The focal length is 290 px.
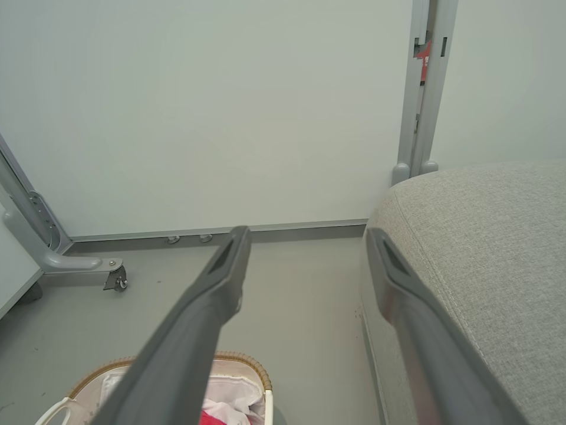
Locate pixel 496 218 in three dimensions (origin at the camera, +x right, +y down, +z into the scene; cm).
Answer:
(23.5, 0.6, 30.2)

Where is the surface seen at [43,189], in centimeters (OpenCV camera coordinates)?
(-69.0, -6.7, 84.9)

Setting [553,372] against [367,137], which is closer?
[553,372]

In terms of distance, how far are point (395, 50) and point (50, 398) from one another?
102.8 cm

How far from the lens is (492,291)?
0.775 ft

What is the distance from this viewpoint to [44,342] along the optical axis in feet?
2.30

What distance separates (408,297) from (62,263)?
0.98m

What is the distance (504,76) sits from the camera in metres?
0.61

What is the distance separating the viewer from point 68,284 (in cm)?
88.2

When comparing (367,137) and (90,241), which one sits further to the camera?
(90,241)

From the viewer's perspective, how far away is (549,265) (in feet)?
0.77

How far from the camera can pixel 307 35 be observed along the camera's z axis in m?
0.60

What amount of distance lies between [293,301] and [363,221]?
314 millimetres

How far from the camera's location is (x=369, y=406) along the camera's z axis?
1.599 feet

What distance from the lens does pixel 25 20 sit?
621 mm

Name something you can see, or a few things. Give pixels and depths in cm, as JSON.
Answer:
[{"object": "seat", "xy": [539, 254], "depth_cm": 24.7}]

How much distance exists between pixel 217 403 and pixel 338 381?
0.23m

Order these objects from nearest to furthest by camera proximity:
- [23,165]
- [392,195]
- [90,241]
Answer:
[392,195], [23,165], [90,241]
